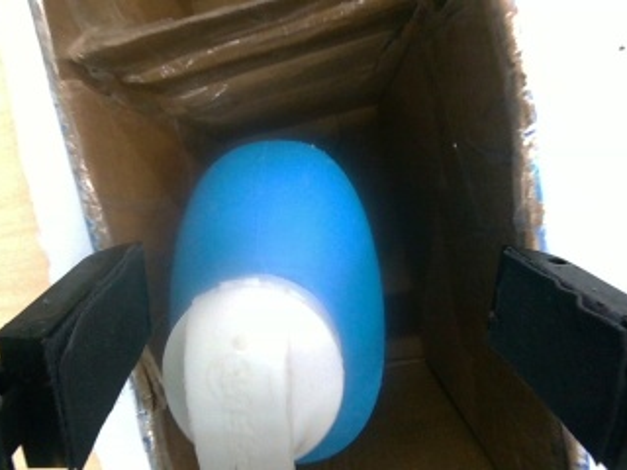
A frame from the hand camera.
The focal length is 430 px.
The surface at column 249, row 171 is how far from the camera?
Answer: 0.107 meters
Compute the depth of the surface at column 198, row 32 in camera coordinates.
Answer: 0.107 meters
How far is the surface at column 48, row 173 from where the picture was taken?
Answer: 0.271 meters
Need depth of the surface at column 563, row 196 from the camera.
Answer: 0.262 meters
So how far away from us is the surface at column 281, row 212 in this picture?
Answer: 0.098 meters
